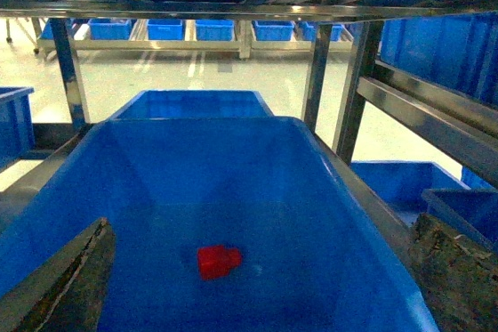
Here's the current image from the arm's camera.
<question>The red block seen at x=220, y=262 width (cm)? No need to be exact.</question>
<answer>4 cm.</answer>
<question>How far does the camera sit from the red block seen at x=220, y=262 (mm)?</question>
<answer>487 mm.</answer>
